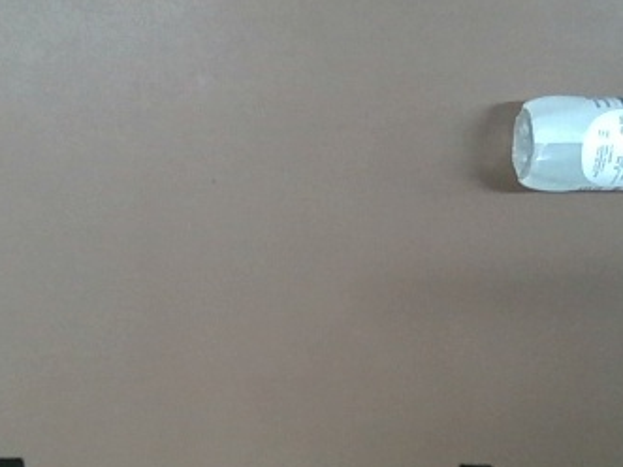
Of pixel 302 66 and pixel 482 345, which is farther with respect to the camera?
pixel 482 345

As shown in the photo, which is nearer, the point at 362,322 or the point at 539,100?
the point at 539,100

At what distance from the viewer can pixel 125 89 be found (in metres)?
0.61

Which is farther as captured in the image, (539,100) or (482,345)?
(482,345)

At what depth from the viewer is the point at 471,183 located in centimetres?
63.2

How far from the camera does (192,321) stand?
0.66 meters

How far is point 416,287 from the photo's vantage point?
0.65 m

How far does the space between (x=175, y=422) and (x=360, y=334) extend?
19.1 centimetres

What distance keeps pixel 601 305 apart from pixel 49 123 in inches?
20.05

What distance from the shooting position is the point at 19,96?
0.61 m

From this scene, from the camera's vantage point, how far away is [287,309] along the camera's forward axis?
0.66 m

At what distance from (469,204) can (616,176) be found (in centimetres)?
12.2

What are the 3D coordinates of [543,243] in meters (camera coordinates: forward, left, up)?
(0.643, -0.202, -0.009)

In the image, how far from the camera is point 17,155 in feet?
2.05

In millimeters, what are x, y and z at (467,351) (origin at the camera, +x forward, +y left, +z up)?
(663, -140, -106)

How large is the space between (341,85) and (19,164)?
28.7 cm

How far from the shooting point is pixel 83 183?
631 millimetres

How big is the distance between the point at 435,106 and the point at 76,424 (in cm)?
43.8

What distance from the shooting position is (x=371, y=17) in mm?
603

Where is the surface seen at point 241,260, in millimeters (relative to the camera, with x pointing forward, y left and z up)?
(645, 62, -24)

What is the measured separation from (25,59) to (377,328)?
384 millimetres
